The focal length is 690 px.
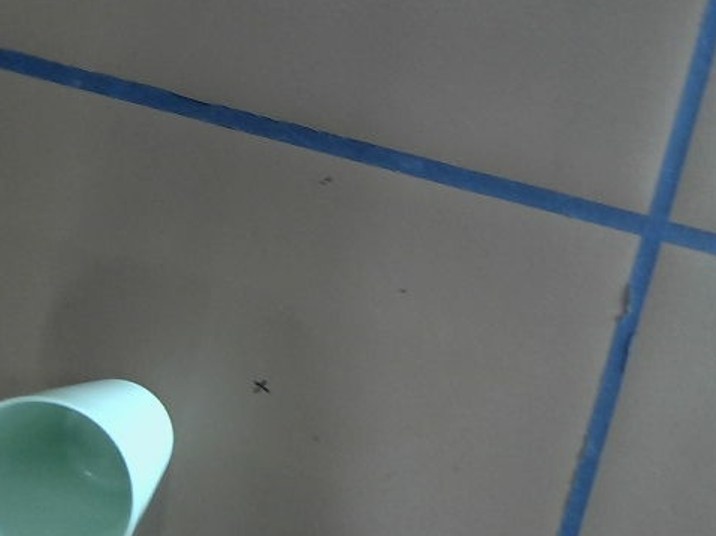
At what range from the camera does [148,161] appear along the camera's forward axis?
0.337 metres

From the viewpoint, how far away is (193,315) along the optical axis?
34.0 centimetres

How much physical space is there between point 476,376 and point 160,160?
7.32 inches

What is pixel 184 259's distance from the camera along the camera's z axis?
13.33 inches

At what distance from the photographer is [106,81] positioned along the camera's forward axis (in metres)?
0.335

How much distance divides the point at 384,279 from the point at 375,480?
0.327ft

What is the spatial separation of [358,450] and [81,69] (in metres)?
0.229

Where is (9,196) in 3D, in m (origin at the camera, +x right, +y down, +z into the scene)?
(-0.170, -0.035, 0.340)

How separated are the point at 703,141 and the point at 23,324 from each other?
13.45 inches

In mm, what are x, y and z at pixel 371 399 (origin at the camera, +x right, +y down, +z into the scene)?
(7, 65, 339)

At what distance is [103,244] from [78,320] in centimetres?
4.0

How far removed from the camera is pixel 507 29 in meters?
0.327

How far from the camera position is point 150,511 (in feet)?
1.135

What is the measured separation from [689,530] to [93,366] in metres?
0.305

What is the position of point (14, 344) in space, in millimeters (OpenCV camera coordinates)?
(-170, 38, 344)

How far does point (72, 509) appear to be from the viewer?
315mm

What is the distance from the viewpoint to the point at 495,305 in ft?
1.098

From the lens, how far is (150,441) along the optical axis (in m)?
0.294
